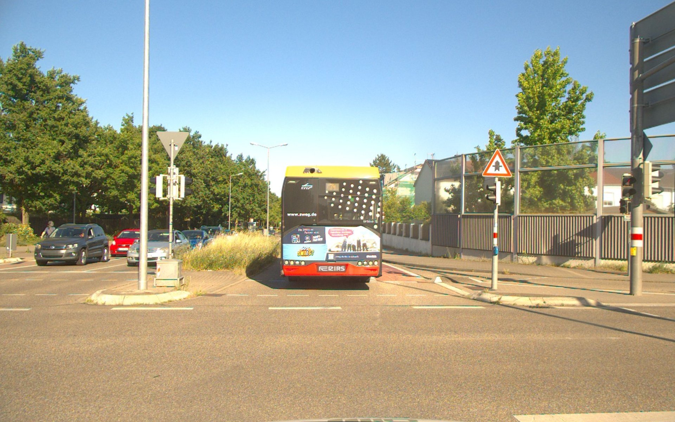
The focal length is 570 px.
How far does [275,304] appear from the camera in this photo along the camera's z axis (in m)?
12.1

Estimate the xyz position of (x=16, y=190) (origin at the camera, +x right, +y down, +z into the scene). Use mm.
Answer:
(-24028, -1179, 41767)

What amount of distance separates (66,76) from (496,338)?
135ft

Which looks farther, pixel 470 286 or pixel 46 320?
pixel 470 286

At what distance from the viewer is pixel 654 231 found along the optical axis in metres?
23.1

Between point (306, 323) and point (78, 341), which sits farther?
point (306, 323)

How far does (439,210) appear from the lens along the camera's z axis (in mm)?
34109

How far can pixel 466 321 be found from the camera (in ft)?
32.2

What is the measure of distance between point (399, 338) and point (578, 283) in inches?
503

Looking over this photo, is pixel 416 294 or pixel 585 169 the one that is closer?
pixel 416 294

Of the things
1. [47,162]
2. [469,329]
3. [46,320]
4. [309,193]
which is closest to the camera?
[469,329]

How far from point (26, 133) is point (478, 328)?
3873 cm

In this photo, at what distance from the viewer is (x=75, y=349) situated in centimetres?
745

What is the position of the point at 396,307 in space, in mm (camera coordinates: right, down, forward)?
(1083, 1942, 11531)

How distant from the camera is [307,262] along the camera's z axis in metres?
13.7

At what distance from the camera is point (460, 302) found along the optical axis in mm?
12477

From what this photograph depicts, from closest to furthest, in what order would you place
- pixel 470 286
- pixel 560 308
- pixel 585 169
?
pixel 560 308 → pixel 470 286 → pixel 585 169

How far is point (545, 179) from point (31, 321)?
83.4 feet

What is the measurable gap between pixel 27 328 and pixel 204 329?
285 cm

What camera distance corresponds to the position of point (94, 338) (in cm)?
811

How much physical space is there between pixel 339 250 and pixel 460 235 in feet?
60.7

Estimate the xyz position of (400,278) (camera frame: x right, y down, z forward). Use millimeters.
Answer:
(2029, 2365, 19839)

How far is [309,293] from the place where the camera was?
46.8ft
